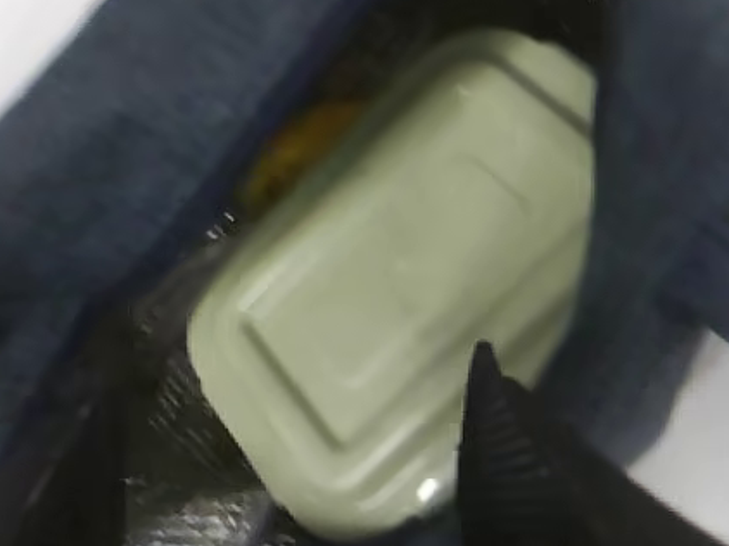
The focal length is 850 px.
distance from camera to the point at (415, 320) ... 21.5 cm
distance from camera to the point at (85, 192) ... 17.7 cm
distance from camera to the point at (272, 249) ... 23.3 cm
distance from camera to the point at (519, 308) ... 20.8 cm
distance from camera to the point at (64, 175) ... 17.5 cm
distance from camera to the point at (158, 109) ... 17.3 cm
